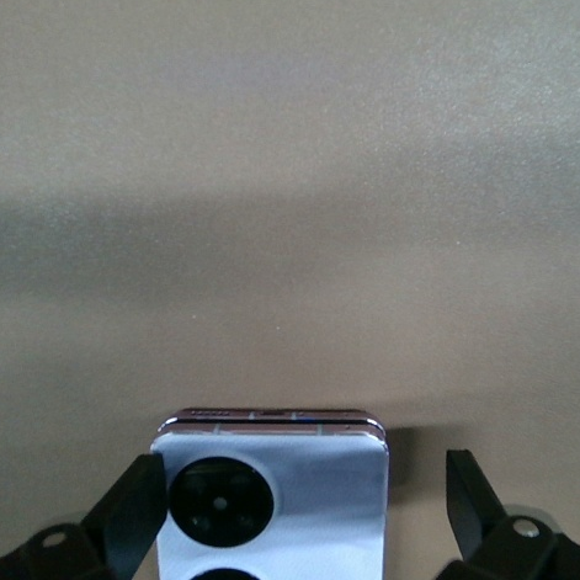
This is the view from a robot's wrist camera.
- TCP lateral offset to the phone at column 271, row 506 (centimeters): 1.0 to the left
